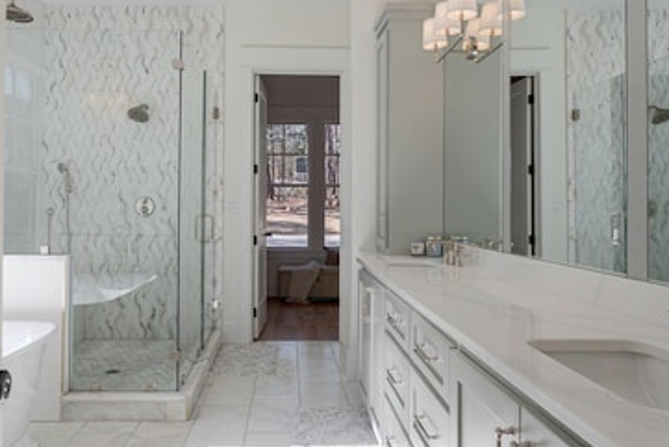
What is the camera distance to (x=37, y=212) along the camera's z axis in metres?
3.25

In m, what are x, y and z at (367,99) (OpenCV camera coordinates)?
(0.21, -0.82, 3.61)

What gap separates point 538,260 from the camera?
2134 millimetres

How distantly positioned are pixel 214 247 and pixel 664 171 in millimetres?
3513

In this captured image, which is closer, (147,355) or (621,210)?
(621,210)

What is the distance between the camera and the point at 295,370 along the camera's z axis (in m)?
3.87

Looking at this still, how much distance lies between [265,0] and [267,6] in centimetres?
8

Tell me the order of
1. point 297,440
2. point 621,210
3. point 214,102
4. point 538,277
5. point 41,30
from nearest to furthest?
point 621,210
point 538,277
point 297,440
point 41,30
point 214,102

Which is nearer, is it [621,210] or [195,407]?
[621,210]

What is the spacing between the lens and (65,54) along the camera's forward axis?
3.46m

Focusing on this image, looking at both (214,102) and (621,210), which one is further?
(214,102)

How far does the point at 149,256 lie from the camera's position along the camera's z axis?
140 inches

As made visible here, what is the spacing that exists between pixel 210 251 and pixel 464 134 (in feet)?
7.51

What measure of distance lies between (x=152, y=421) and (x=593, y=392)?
2.52 m

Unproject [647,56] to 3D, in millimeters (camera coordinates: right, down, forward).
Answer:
(809, -437, 1467)

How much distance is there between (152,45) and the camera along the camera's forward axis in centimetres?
341

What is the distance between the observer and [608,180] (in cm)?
168

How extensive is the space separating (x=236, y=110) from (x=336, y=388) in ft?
7.49

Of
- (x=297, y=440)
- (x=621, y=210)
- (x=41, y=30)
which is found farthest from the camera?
(x=41, y=30)

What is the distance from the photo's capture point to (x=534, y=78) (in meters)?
2.17

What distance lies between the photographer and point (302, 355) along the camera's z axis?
13.9 feet

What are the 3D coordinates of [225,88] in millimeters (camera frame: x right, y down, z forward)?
(-896, -1104, 4381)

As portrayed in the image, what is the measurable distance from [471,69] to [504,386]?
211 centimetres
